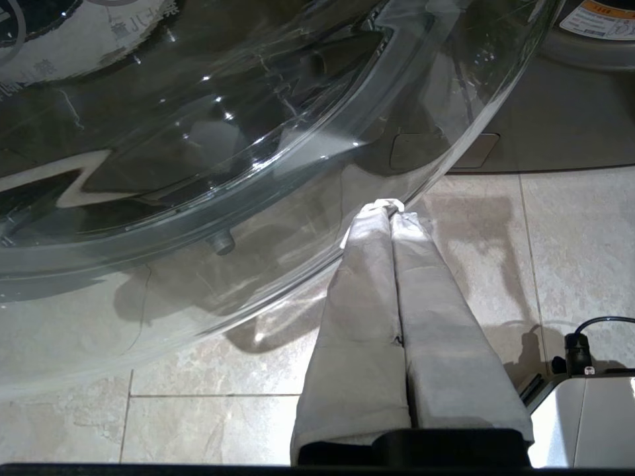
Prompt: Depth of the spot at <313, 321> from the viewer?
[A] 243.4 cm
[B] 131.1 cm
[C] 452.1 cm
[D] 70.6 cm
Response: D

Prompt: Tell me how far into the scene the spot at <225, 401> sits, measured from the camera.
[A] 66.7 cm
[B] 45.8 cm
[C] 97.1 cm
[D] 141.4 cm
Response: A

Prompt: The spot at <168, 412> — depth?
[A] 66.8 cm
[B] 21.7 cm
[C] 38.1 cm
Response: A

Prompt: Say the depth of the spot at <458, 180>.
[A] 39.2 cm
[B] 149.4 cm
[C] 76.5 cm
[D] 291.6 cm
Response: C

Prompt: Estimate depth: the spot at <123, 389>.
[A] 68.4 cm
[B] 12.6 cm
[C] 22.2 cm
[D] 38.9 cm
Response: A

